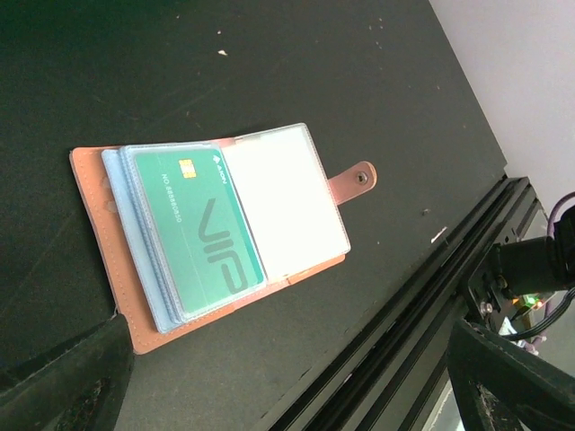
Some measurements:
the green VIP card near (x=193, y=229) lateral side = Left
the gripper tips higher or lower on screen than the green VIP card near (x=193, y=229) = Lower
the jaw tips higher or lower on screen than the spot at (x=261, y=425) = Higher
